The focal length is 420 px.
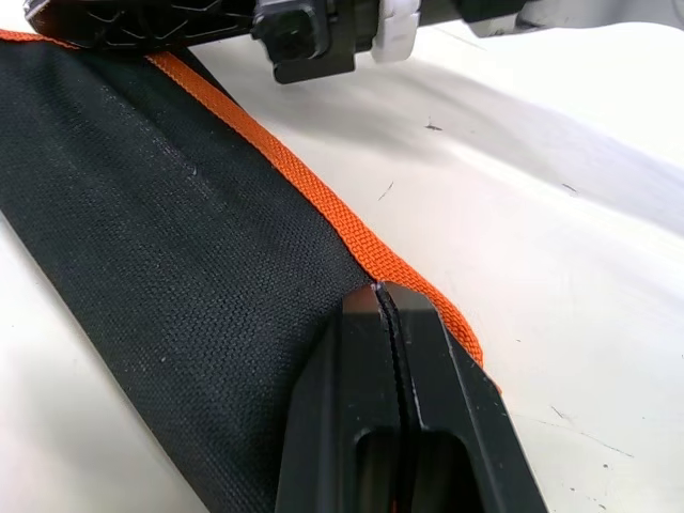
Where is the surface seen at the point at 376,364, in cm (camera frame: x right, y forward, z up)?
(0.5, 6.6, -1.7)

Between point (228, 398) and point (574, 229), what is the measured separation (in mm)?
129

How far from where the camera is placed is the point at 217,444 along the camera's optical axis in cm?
7.4

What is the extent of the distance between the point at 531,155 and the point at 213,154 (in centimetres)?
12.4

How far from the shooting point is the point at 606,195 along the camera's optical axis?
163 mm

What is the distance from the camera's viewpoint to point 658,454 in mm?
101

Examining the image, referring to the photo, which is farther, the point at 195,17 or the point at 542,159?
the point at 542,159

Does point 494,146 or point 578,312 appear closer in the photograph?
point 578,312

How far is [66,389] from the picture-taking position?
0.089m

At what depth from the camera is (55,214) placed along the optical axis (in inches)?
4.03

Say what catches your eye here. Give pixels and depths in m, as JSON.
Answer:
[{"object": "roll", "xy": [161, 236], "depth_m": 0.097}]

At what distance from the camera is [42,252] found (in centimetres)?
10.0

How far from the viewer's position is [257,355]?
8.3cm

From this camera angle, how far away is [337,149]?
0.150m

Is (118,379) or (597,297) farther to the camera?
(597,297)

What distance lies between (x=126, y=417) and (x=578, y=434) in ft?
0.341

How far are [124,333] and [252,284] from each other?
0.028 meters

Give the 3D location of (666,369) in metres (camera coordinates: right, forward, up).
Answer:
(0.092, 0.117, -0.032)
